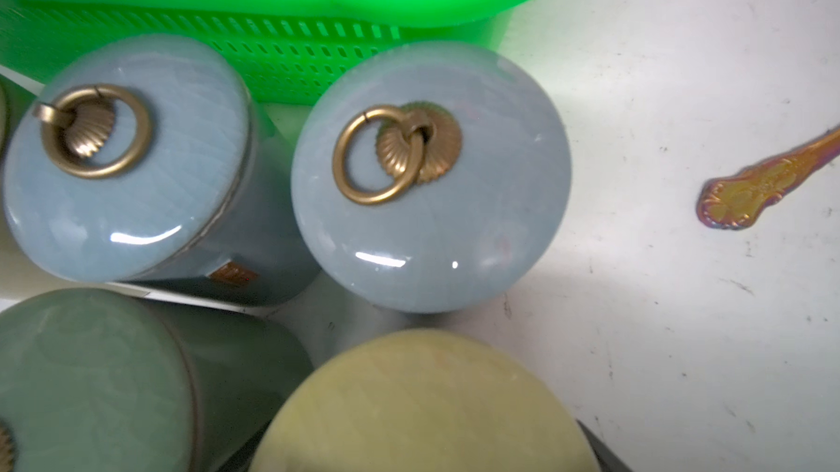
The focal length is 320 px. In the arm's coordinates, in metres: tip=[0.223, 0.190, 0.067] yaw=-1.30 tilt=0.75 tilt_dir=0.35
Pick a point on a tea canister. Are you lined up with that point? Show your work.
Tea canister: at (427, 415)
Where the gripper would land if it went straight down: (421, 435)
Gap right in the image: about 0.003 m
Gap up in the image: about 0.012 m
Image right, in the arm's axes = (cos(yaw), sin(yaw)) = (cos(-1.30), sin(-1.30)) = (0.267, -0.964)
Image up, in the arm's axes = (-sin(yaw), cos(yaw)) = (0.964, 0.267)
Move = gap right * image right + gap up * image up = 0.003 * (0.267, -0.964) + 0.012 * (0.964, 0.267) = (0.012, 0.000) m
Target = tip + move = (0.223, 0.190) + (0.012, 0.000) = (0.235, 0.190) m
Length of the move = sqrt(0.012^2 + 0.000^2) = 0.012 m
Lined up (within 0.02 m)? 0.012 < 0.02, so yes
